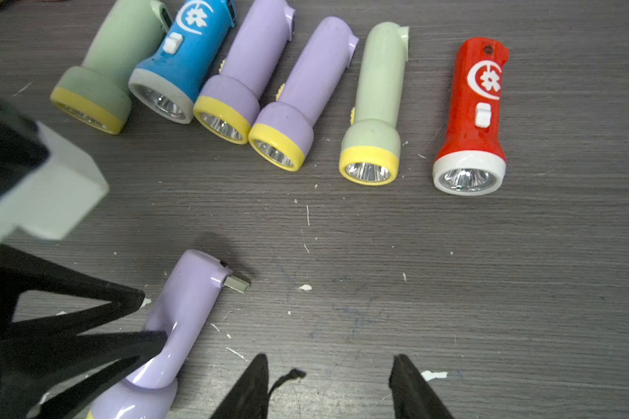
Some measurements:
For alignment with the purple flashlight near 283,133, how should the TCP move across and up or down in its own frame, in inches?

left by 1.6 in, then up by 2.3 in

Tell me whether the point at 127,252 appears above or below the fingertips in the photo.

above

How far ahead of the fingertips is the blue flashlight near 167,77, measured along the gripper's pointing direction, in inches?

6.1 in

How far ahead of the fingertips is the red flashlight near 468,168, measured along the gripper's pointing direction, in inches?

4.1 in

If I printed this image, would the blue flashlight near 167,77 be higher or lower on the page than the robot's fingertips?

higher

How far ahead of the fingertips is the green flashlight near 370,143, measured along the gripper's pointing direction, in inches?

4.7 in

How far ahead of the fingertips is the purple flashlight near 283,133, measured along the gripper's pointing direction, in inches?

5.0 in

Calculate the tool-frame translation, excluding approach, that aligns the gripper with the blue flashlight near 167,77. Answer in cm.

left by 13.1 cm, then up by 9.4 cm

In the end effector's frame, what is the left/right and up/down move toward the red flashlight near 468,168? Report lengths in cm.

right by 8.7 cm, then up by 4.2 cm

